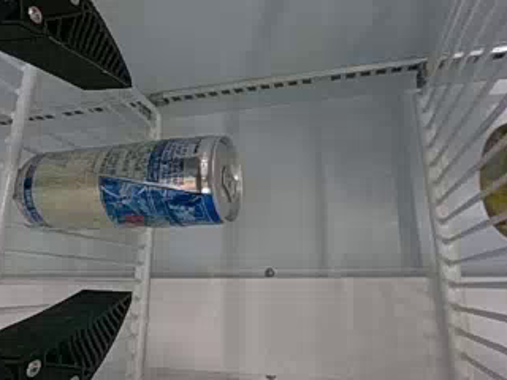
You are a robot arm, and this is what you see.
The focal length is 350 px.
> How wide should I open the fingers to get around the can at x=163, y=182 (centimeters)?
4.9
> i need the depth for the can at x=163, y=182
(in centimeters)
18.5
